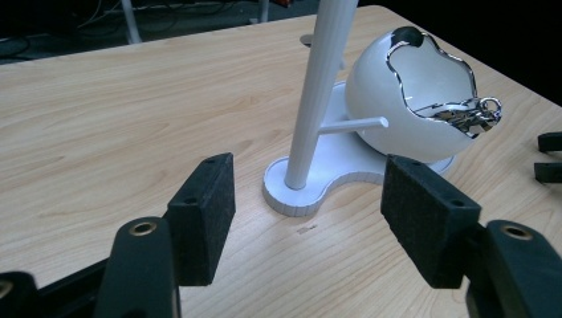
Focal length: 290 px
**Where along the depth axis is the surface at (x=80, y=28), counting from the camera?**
Around 159.3cm.

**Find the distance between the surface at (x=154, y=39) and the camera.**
Close to 163.1cm.

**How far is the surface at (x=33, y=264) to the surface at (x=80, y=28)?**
They're about 186.4cm apart.

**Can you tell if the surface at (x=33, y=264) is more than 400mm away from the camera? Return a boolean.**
False

